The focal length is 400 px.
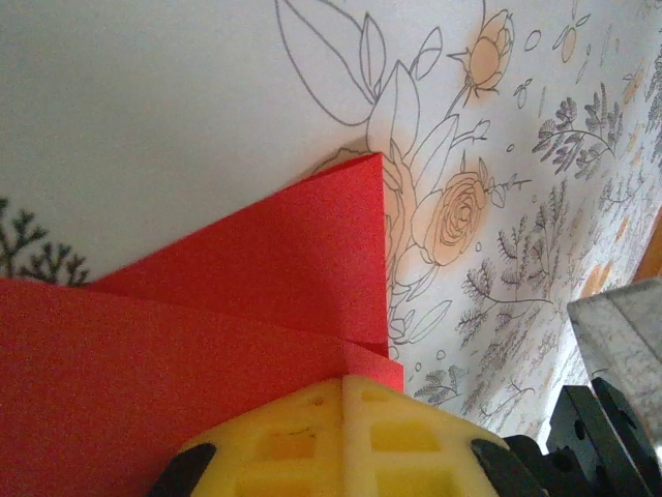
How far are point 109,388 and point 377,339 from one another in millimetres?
55

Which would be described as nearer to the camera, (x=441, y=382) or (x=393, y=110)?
(x=393, y=110)

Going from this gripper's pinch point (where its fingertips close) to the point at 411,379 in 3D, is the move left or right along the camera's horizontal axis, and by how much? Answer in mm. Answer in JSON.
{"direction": "right", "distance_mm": 21}

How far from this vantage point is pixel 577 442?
0.135 m

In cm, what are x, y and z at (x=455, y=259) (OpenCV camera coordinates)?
(3.4, 0.3, 11.4)

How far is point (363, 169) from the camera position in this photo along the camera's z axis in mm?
72

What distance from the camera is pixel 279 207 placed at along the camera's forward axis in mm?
63

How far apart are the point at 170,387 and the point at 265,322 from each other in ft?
0.058

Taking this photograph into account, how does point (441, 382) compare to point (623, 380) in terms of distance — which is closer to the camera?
point (623, 380)

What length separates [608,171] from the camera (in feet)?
0.666

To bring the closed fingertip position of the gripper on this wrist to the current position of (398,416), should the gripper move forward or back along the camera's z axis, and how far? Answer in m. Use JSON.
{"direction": "back", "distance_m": 0.022}

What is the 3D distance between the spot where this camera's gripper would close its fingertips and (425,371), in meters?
0.043

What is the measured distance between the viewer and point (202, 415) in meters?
0.065

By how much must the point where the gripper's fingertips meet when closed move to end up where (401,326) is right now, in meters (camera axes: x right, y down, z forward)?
(0.016, -0.014, 0.012)

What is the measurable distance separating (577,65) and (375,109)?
0.321ft

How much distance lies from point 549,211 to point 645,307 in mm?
74

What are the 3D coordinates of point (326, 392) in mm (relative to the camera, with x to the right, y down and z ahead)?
(-2, 29, 80)

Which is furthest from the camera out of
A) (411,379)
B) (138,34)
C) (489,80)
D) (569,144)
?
(569,144)

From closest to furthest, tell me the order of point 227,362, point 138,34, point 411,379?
point 138,34, point 227,362, point 411,379

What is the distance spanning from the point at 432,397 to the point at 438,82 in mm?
103

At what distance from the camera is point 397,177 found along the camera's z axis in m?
0.083

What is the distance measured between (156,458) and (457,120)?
3.45 inches

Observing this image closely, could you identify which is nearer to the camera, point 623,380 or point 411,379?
point 623,380

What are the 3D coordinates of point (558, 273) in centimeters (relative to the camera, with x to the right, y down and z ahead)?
(11.3, 1.2, 20.2)

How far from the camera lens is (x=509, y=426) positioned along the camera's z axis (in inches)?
9.70

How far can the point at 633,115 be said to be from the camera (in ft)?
0.658

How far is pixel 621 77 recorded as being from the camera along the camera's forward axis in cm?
16.6
